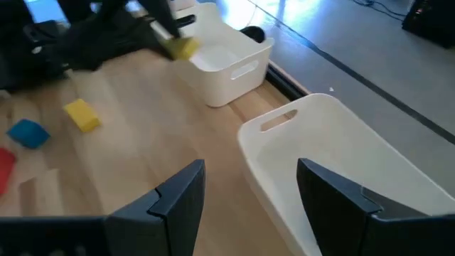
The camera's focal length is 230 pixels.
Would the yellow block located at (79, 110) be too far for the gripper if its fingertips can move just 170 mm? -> yes
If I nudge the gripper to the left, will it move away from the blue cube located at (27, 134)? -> no
